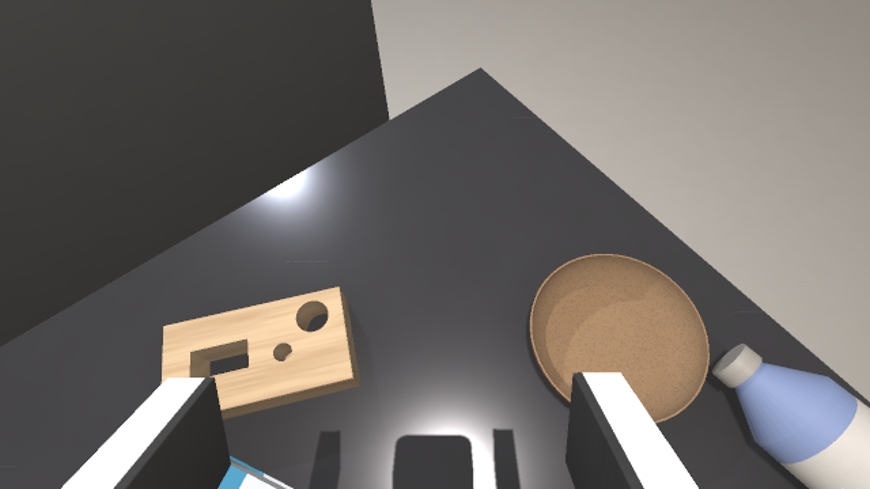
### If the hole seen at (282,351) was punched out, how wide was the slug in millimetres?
About 14 mm

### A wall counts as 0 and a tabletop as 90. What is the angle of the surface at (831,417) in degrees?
About 80 degrees

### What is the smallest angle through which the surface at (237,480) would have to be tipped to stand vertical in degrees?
About 90 degrees

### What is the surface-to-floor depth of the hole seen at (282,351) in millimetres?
About 27 mm

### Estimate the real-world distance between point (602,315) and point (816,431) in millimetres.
About 144 mm

